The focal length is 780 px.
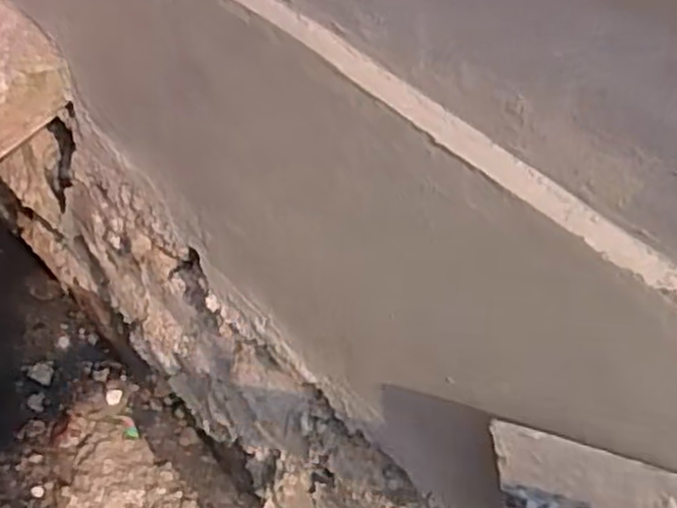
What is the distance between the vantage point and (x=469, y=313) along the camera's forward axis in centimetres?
40.4

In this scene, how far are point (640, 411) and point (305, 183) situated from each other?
0.710 feet

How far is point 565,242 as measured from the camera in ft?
1.120

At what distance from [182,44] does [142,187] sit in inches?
6.40

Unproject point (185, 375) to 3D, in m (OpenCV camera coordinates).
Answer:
(-0.151, 0.119, 0.743)

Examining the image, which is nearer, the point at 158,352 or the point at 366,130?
the point at 366,130

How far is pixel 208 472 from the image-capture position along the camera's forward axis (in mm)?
911

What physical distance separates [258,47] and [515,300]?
190 mm

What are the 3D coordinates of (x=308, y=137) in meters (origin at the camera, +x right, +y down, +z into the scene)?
(-0.018, -0.062, 0.435)

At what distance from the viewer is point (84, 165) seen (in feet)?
2.157

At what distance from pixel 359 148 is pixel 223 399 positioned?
1.191 ft

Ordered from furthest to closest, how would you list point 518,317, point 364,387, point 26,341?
point 26,341, point 364,387, point 518,317

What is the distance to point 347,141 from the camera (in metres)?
0.412

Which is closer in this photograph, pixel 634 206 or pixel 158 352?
pixel 634 206

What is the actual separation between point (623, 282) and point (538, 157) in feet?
0.213

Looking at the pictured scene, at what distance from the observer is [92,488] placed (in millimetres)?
857

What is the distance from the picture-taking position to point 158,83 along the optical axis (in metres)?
0.534

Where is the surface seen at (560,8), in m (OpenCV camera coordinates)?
(0.081, -0.091, 0.317)

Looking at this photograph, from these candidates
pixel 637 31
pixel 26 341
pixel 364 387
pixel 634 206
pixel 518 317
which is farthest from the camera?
pixel 26 341

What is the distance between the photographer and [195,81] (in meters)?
0.496

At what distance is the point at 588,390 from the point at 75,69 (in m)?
0.454

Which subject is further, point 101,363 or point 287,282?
point 101,363

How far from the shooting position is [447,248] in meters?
0.396
